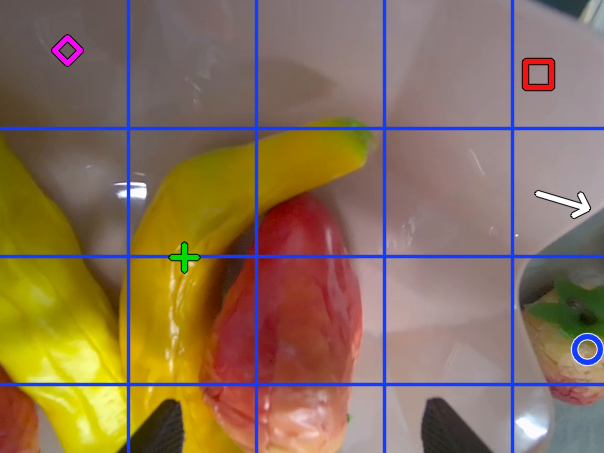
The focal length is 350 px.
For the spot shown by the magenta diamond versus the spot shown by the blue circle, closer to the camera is the spot shown by the magenta diamond.
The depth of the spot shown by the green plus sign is 90mm.
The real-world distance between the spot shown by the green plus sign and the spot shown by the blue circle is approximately 166mm.
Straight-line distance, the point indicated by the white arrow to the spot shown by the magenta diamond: 124mm.
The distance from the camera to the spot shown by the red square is 68mm.
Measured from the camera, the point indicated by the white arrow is 77mm away.
